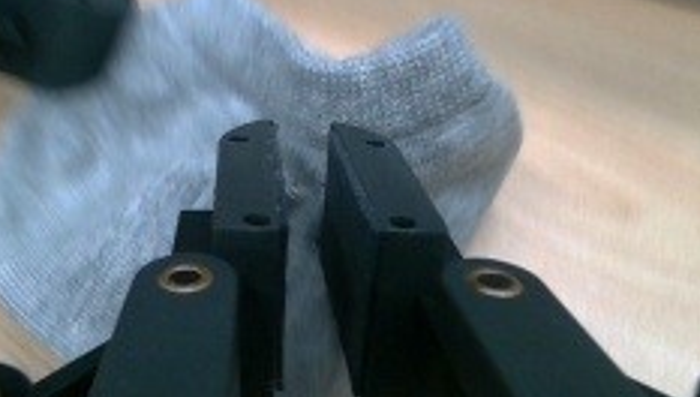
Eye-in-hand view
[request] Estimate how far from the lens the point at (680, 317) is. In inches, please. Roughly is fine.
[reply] 5
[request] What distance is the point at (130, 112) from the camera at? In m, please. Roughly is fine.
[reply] 0.11
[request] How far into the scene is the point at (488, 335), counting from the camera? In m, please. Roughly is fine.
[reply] 0.06
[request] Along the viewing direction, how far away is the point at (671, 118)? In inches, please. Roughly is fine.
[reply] 6
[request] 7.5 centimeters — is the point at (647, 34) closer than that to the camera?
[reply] no
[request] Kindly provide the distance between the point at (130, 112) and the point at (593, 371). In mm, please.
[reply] 79
